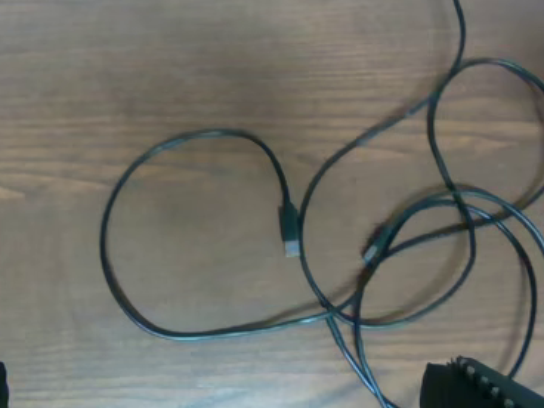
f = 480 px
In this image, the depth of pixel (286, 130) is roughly 44cm.
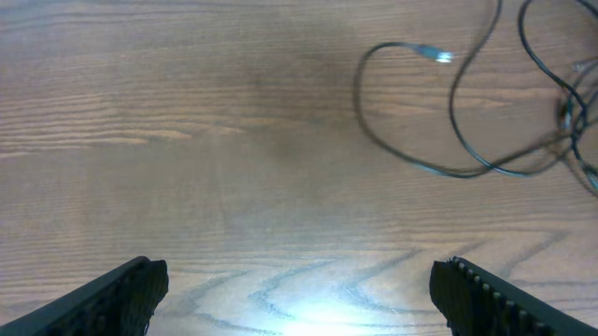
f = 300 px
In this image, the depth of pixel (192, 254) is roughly 38cm.
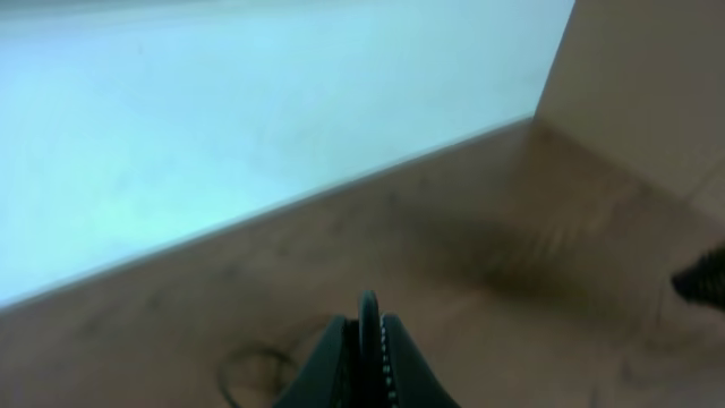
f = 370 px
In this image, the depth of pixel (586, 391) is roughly 49cm.
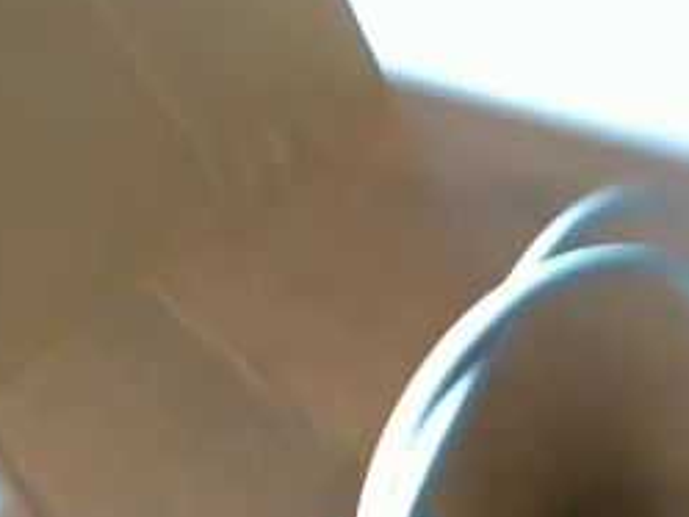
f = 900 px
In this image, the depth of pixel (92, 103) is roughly 81cm.
